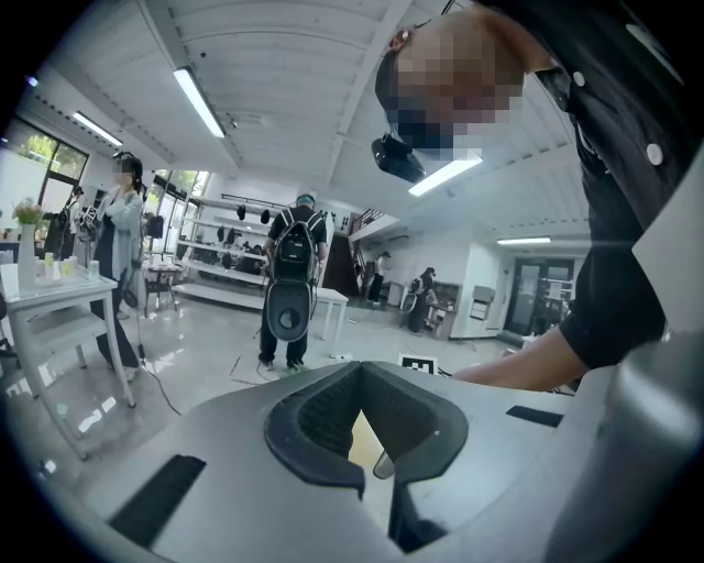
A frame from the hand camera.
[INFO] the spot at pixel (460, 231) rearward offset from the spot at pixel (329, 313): 1.21 m
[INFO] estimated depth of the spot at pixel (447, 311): 3.27 m
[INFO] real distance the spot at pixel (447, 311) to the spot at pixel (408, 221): 2.41 m
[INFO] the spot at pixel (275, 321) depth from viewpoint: 1.14 m
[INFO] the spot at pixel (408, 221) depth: 4.07 m
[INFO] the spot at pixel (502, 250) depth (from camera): 3.71 m
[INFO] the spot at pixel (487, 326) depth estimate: 3.79 m
